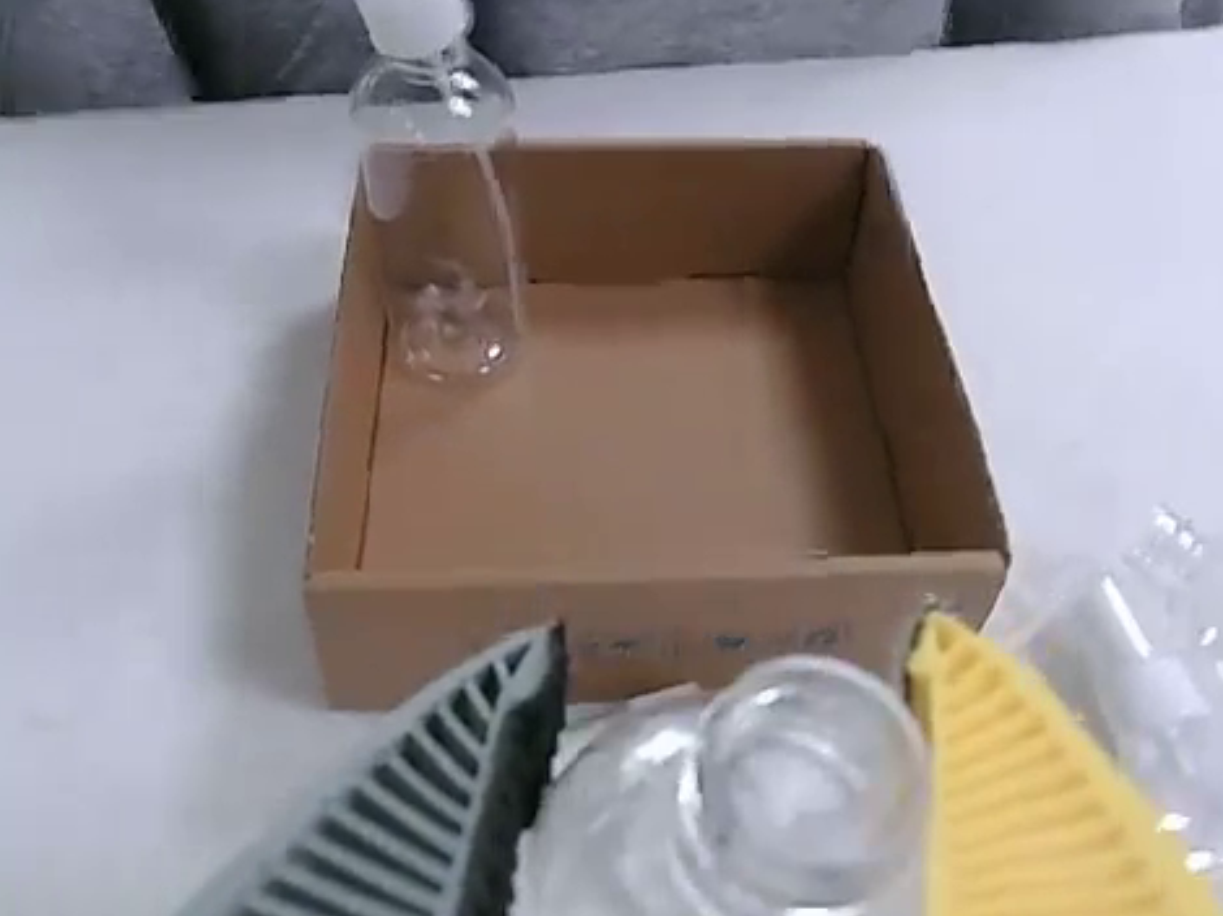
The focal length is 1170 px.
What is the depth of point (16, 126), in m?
0.416
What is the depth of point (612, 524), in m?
0.319
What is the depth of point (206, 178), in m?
0.407
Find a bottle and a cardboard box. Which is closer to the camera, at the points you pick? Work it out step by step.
Bottle: pixel (433, 97), depth ≈ 28.0 cm
Cardboard box: pixel (722, 469), depth ≈ 33.6 cm
Compare the depths: 28.0 < 33.6
Closer: bottle
